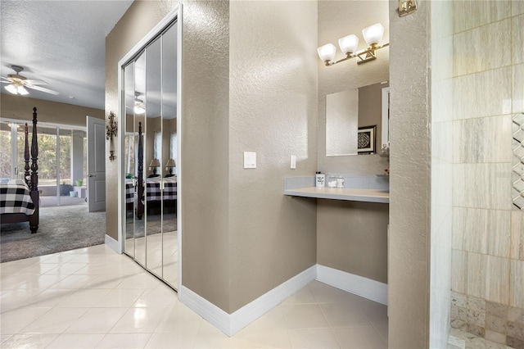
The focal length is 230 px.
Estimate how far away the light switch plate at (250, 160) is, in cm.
160.1
